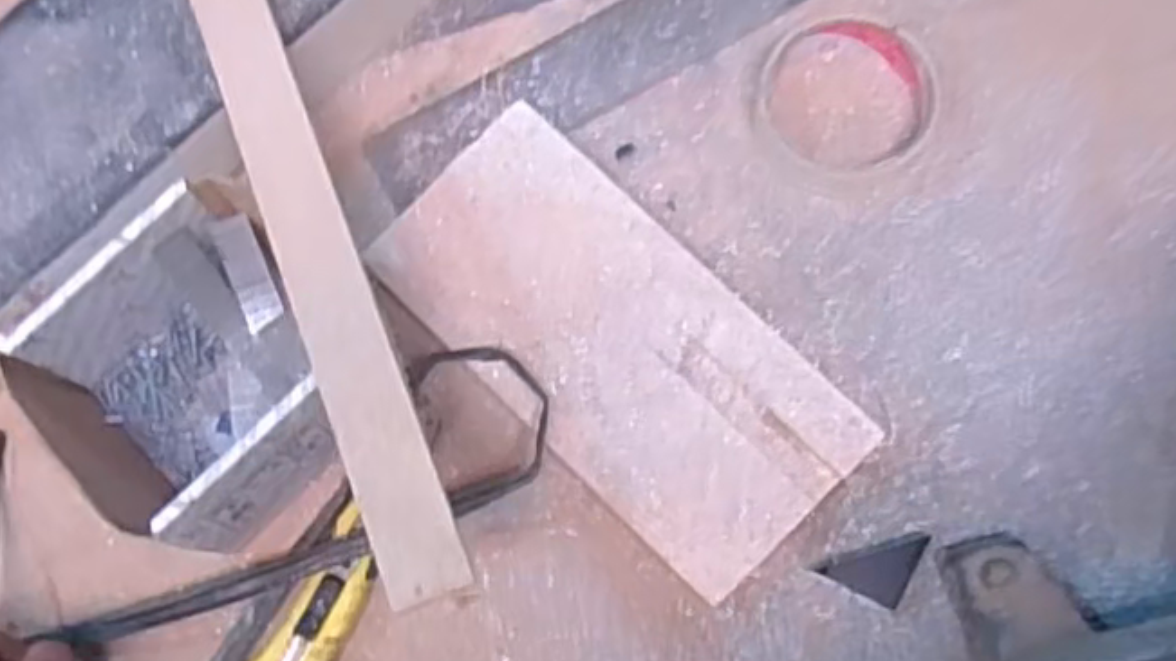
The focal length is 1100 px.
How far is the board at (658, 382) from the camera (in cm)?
55.4
